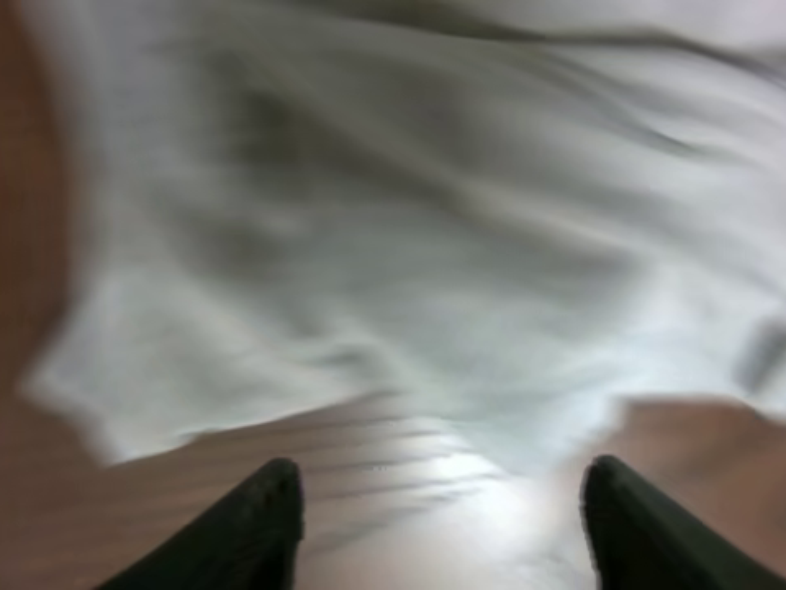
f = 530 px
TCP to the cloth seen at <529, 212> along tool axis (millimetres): 80
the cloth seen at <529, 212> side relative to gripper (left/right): right
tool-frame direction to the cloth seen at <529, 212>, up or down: up
